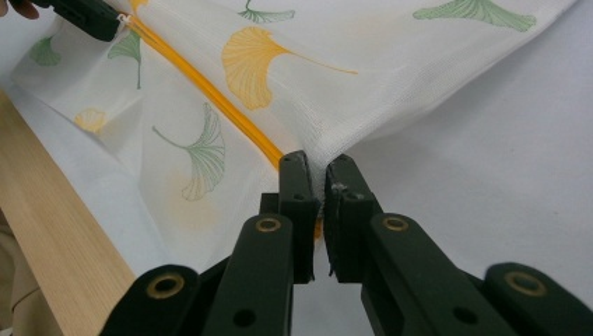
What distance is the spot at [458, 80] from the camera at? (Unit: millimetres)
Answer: 148 millimetres.
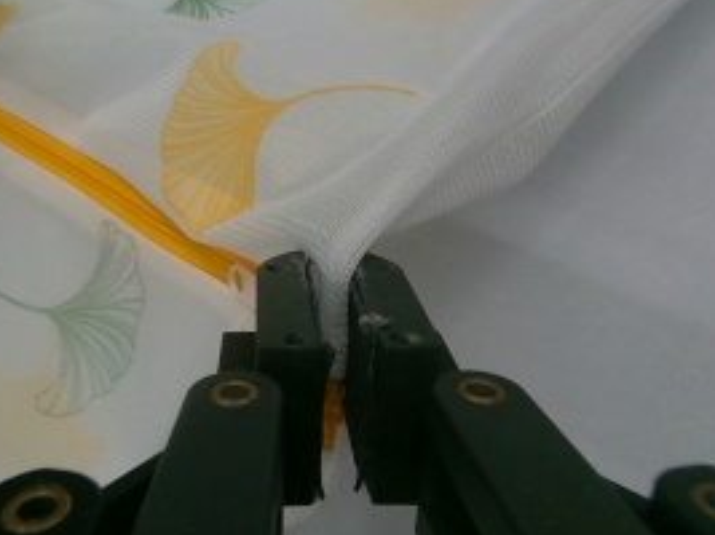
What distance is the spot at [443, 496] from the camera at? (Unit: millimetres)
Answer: 72 millimetres.
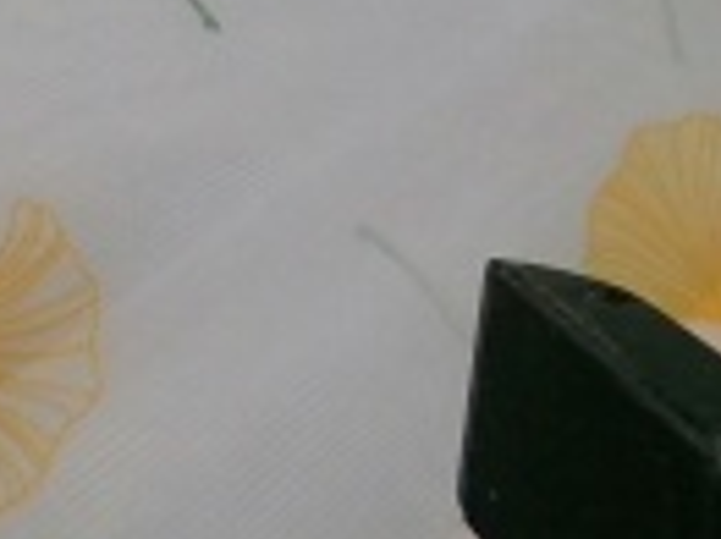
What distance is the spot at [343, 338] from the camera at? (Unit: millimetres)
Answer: 186 millimetres.
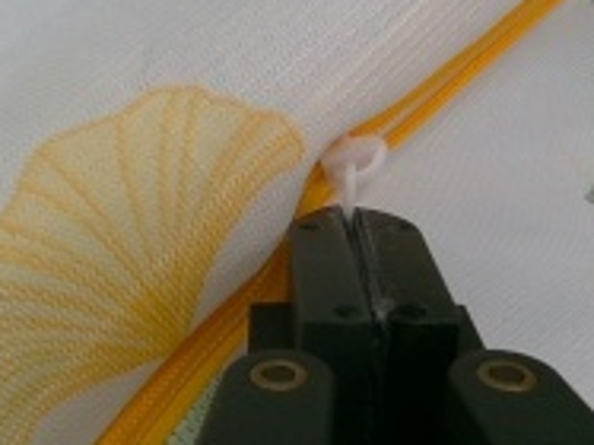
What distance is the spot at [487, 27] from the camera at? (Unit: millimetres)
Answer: 144 millimetres.
